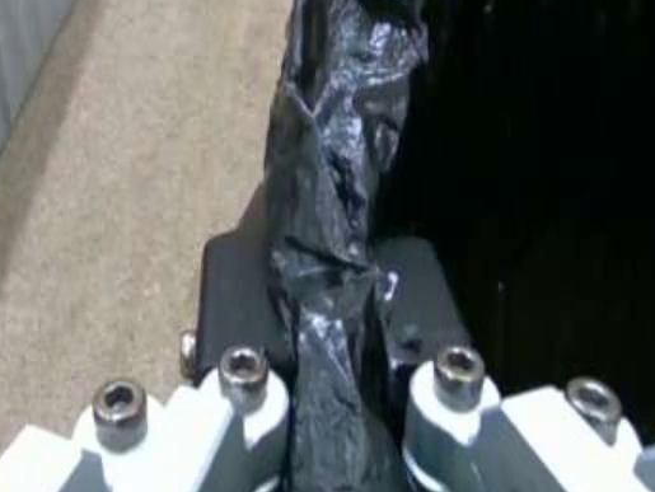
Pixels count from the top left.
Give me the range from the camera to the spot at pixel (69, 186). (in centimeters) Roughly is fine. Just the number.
51
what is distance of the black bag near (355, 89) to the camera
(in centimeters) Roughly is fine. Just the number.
12
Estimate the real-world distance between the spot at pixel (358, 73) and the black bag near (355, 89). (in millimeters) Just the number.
3
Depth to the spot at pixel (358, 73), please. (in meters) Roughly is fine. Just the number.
0.13
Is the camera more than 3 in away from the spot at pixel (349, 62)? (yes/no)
Yes
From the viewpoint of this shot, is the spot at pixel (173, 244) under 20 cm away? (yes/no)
No
